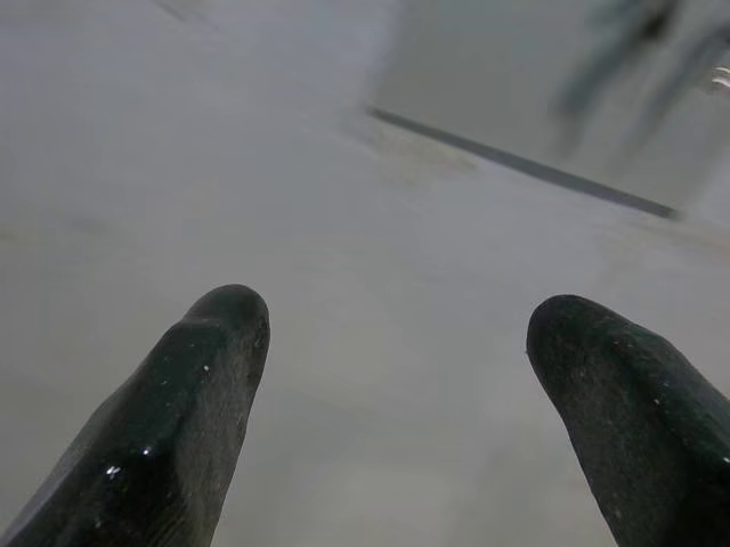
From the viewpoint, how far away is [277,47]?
32.4cm

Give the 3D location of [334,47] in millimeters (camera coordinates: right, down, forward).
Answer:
(-25, -157, 327)

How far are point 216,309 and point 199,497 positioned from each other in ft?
0.103

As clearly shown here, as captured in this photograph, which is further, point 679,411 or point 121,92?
point 121,92

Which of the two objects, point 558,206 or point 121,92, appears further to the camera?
point 558,206

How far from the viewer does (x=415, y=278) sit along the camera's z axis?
431 mm

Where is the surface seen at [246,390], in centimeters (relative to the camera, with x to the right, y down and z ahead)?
(-2.4, 2.3, 8.9)

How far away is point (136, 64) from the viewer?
0.323m

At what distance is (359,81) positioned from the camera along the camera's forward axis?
34.0 centimetres

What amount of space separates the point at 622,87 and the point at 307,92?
0.241m

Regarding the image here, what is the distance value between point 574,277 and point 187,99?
37.1 centimetres

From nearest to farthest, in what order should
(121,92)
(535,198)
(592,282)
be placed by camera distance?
(121,92) < (535,198) < (592,282)

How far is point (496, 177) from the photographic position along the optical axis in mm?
387

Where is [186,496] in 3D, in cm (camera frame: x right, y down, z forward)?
(-2.4, 3.0, 6.1)

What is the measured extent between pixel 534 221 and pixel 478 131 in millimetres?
101

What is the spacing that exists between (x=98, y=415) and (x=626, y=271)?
483 mm

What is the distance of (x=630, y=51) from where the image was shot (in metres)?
0.345

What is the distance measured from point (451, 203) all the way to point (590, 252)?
0.148m

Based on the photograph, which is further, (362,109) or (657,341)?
(362,109)

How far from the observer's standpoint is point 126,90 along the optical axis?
13.01 inches

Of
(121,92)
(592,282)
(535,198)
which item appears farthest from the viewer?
(592,282)

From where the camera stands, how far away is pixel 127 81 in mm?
328

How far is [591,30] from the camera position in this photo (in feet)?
1.098
